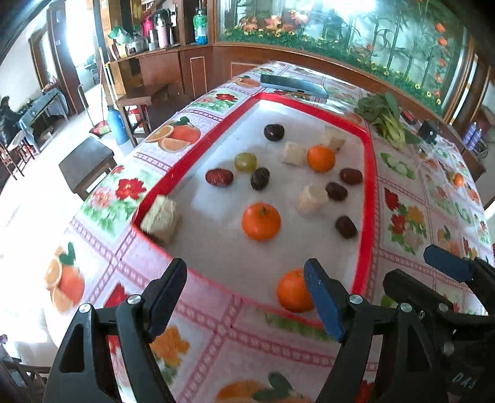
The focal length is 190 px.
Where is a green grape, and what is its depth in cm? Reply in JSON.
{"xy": [245, 162], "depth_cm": 20.3}
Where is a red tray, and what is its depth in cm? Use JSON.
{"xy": [368, 185], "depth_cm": 19.8}
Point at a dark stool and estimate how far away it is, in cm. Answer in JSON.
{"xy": [86, 161], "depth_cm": 62.1}
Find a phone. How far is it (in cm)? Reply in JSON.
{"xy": [292, 85], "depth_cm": 37.1}
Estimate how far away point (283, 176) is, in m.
0.22
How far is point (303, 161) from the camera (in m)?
0.21
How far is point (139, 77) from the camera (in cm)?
138.7
